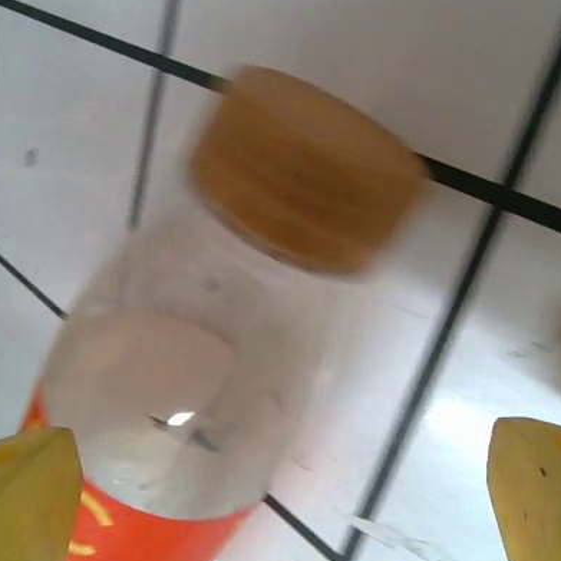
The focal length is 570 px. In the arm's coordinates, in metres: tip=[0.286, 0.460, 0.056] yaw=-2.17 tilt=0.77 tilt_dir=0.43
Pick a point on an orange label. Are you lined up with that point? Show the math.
Orange label: pixel (119, 543)
Where the gripper would land if lowered straight down: (398, 384)
Error right in the picture: about -0.034 m
Error up in the picture: about -0.026 m
Picture right, in the arm's axes = (cos(yaw), sin(yaw)) = (cos(-2.17), sin(-2.17)) = (-0.564, -0.826)
Picture up, in the arm's axes = (-sin(yaw), cos(yaw)) = (0.826, -0.564)
Move = error right * picture right + error up * picture up = -0.034 * (-0.564, -0.826) + (-0.026) * (0.826, -0.564) = (-0.002, 0.043) m
New position = tip + move = (0.286, 0.460) + (-0.002, 0.043) = (0.284, 0.503) m
Length of the move = sqrt((-0.002)^2 + 0.043^2) = 0.043 m
Lined up (within 0.02 m)? 0.043 >= 0.02, so no
